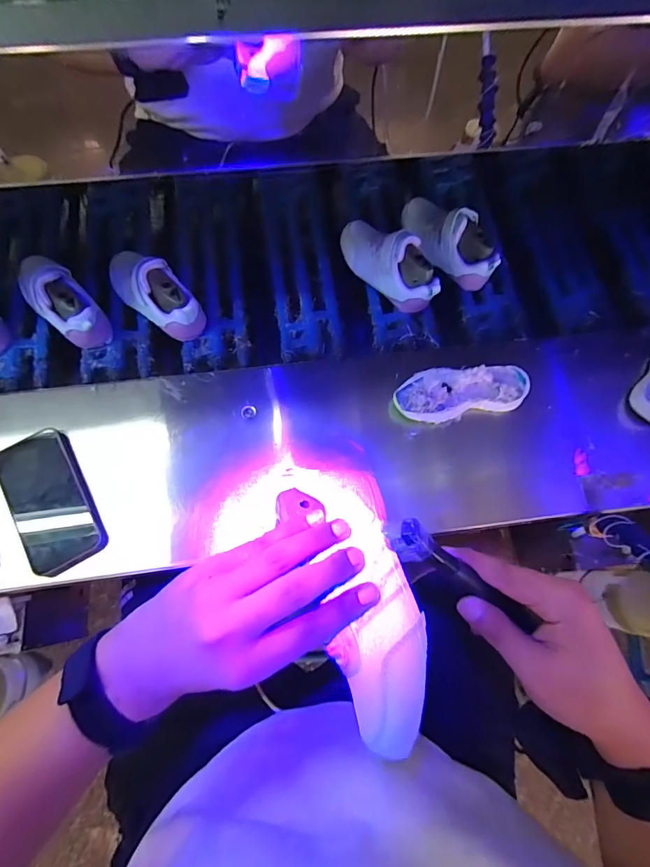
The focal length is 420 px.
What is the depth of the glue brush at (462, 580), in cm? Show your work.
Edges: (391, 527), (528, 634)
Real size across the line of sight ≈ 11.9 cm
Size in the image = √((528 − 391)² + (634 − 527)²) = 174 px
Depth = focal length × real size ÷ size in the image = 420 × 11.9 ÷ 174 = 28.7 cm
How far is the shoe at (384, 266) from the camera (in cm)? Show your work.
Edges: (346, 225), (435, 296)
Real size across the line of sight ≈ 17.1 cm
Size in the image = √((435 − 346)² + (296 − 225)²) = 114 px
Depth = focal length × real size ÷ size in the image = 420 × 17.1 ÷ 114 = 63.0 cm
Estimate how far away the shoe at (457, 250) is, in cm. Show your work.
Edges: (407, 202), (494, 272)
Real size across the line of sight ≈ 17.2 cm
Size in the image = √((494 − 407)² + (272 − 202)²) = 112 px
Depth = focal length × real size ÷ size in the image = 420 × 17.2 ÷ 112 = 64.5 cm
